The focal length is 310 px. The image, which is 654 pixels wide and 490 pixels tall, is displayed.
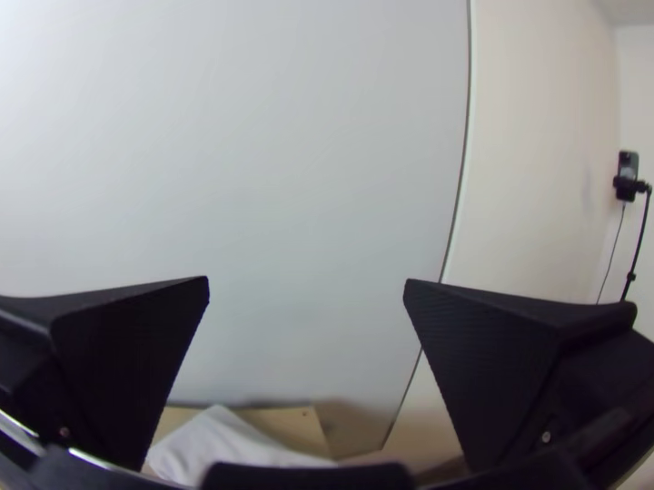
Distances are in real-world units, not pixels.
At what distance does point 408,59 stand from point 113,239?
0.553 m

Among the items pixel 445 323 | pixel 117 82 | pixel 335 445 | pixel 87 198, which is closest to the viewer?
pixel 445 323

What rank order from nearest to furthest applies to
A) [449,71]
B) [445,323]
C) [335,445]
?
[445,323], [449,71], [335,445]

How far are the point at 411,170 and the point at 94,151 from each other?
0.505 meters

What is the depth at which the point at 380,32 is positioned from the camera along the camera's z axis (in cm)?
40.6

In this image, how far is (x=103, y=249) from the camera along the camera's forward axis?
15.55 inches

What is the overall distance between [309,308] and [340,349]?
0.127 metres

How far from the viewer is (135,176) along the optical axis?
377mm

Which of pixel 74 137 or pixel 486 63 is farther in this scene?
pixel 486 63

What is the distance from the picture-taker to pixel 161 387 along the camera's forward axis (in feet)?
0.234

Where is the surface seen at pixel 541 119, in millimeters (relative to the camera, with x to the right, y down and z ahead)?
(488, -260, 534)

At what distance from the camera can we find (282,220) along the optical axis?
467 millimetres

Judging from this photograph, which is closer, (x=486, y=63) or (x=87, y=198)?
(x=87, y=198)

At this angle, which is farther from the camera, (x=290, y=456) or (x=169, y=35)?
(x=290, y=456)

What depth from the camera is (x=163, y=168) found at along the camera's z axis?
386 millimetres

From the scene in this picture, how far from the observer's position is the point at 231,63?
363mm

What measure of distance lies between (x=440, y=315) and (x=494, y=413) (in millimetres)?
34

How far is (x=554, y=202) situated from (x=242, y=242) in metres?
0.712

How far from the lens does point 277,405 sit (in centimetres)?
60.1

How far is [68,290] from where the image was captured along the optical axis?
395 mm

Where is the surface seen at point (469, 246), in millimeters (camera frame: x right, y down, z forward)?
(279, 9, 569)

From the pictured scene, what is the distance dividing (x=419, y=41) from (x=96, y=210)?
1.934 feet

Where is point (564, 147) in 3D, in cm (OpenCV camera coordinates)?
(59.5, -21.6, 57.8)
